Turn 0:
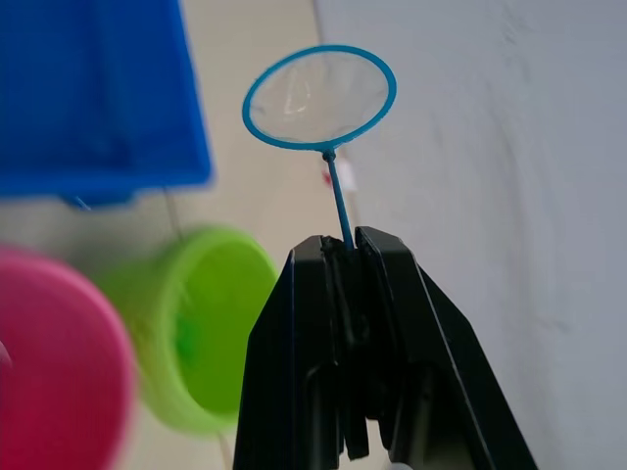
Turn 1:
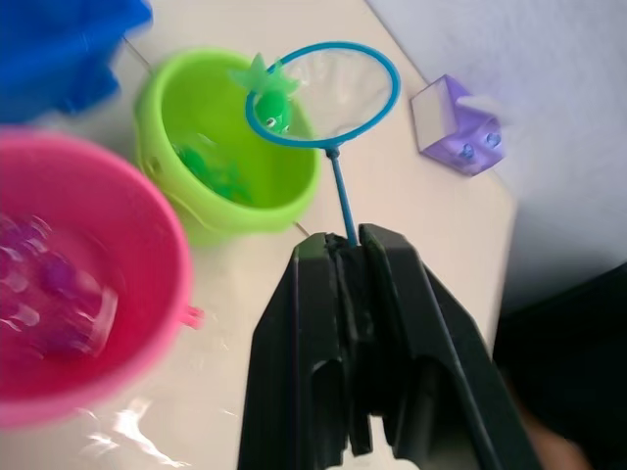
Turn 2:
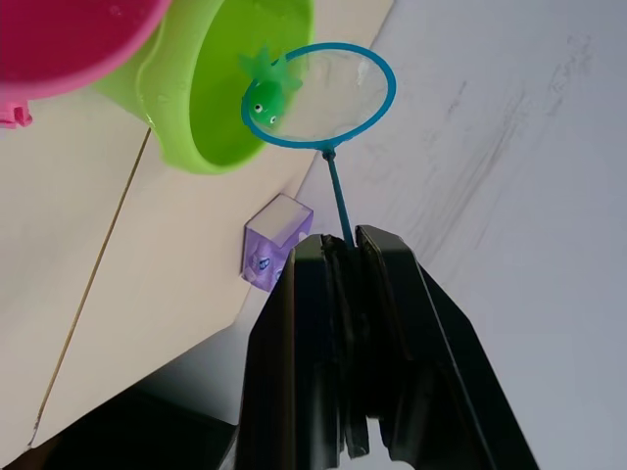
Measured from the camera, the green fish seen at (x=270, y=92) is 8.4 in away.
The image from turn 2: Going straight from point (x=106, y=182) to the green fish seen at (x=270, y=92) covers 5.7 in.
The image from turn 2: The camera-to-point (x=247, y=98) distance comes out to 8.5 in.
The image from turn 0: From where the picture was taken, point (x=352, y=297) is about 2.8 in away.
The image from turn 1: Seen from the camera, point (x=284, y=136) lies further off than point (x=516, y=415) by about 5.6 in.
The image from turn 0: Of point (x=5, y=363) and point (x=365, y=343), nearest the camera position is point (x=365, y=343).
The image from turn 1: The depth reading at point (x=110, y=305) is 8.4 in.
